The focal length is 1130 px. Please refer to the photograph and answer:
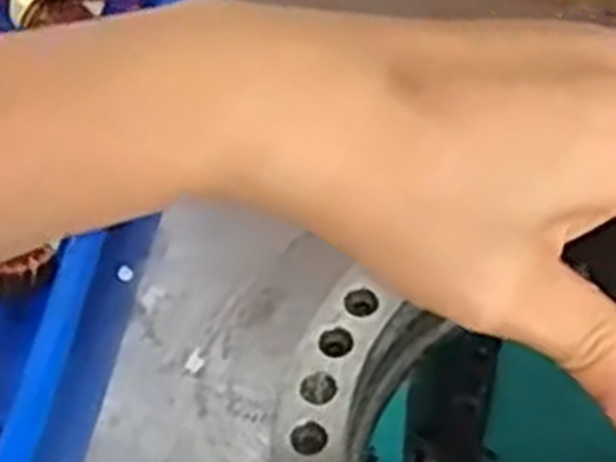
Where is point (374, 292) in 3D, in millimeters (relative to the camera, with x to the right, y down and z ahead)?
(23, 21, 383)

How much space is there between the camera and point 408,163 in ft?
0.80

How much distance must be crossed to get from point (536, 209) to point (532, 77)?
0.096 ft

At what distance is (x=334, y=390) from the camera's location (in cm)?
36.1

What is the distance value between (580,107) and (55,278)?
0.22 meters

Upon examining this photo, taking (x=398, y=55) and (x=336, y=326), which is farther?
(x=336, y=326)

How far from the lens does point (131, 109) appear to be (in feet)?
0.77

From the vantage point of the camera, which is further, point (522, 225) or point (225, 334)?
point (225, 334)

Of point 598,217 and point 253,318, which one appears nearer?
point 598,217

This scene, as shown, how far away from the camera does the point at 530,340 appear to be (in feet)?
0.88

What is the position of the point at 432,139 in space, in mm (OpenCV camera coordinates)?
(27, -20, 244)

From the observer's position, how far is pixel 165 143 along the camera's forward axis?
240 millimetres

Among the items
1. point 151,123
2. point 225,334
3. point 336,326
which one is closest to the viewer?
point 151,123

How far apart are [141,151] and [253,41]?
0.110 ft

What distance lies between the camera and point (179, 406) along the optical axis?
15.80 inches

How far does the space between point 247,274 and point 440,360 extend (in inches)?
17.46

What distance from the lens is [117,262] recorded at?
1.418 feet

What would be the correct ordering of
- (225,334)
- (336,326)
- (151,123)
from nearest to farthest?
(151,123)
(336,326)
(225,334)

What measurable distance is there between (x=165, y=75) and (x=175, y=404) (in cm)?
19.1

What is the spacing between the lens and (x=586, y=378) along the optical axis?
27.6 cm

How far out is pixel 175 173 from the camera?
0.24 meters

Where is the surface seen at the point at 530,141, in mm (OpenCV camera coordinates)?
(48, -19, 243)

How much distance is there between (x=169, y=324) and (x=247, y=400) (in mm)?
44
